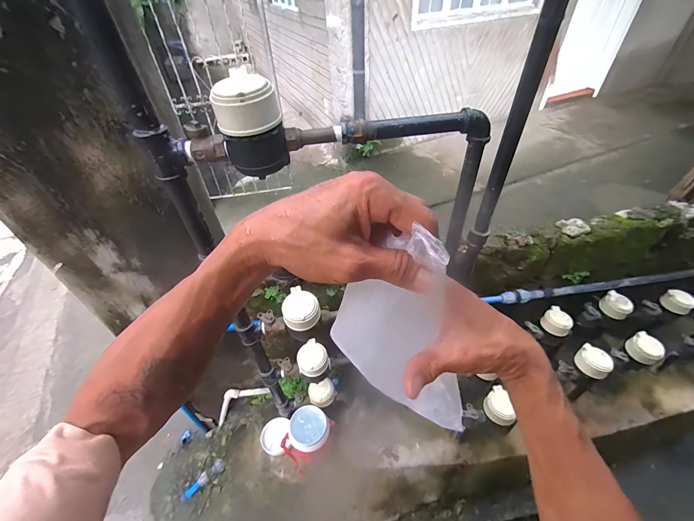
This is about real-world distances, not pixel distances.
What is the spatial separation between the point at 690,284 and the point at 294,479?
1834 millimetres

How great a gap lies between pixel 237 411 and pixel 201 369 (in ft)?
3.642

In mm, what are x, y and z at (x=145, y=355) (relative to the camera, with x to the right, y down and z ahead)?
(-149, 70, 230)

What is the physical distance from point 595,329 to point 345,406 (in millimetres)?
1153

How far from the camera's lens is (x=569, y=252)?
3.250ft

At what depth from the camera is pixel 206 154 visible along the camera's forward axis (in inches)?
17.36

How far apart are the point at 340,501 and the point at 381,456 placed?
215 millimetres

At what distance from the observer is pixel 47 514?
0.606 feet

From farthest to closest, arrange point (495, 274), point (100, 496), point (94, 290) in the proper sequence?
point (495, 274) → point (94, 290) → point (100, 496)

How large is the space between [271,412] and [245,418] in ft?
0.441

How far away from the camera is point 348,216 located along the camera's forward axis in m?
0.188

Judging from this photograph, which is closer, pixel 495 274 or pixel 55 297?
pixel 495 274

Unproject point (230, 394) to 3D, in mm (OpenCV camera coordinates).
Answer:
(-422, 485, 1132)

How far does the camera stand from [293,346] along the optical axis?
42.75 inches

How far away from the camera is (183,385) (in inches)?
10.27

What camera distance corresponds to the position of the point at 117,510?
122.7cm

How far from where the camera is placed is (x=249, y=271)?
218 mm

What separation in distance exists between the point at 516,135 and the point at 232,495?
4.776ft

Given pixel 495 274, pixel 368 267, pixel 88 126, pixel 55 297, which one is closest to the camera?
pixel 368 267

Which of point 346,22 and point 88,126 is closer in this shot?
point 88,126

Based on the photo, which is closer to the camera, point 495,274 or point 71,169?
point 71,169

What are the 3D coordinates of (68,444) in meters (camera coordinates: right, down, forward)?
(-0.199, 0.131, 0.223)

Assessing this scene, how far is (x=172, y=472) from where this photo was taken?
4.159 ft
